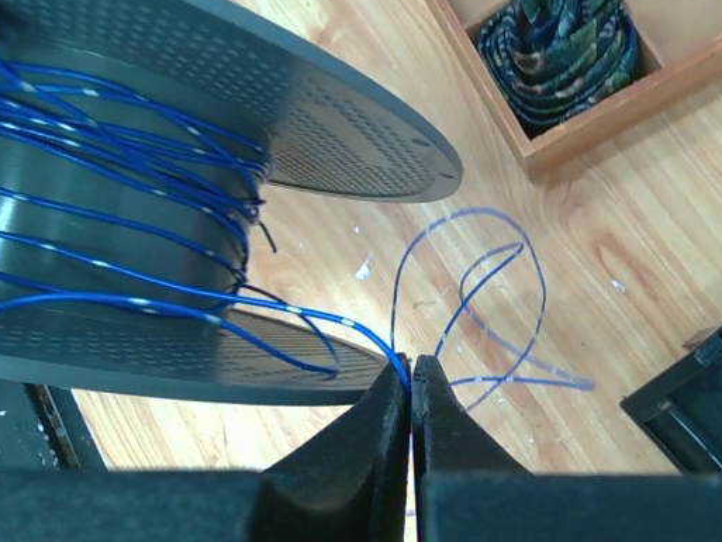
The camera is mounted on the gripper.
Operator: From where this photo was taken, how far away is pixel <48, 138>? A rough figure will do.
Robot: It's about 6 in away.
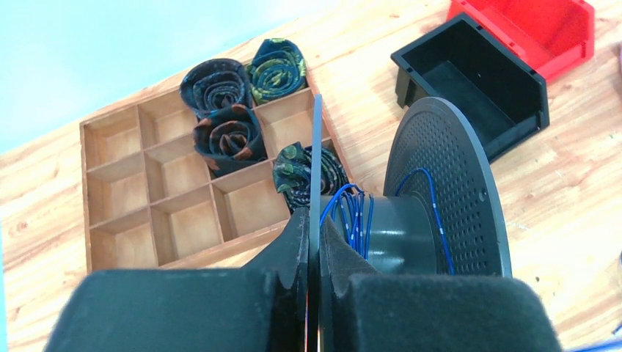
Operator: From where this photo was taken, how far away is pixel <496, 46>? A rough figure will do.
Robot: It's about 15 in away.
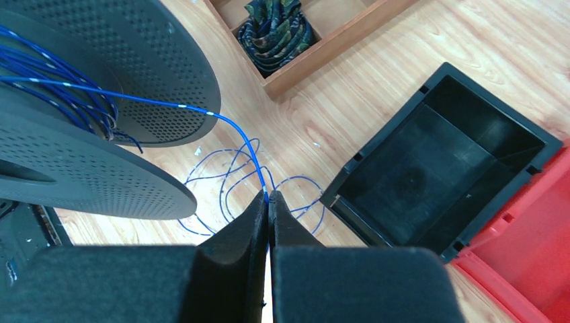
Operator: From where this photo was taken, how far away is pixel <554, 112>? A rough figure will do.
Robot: It's about 12 in away.
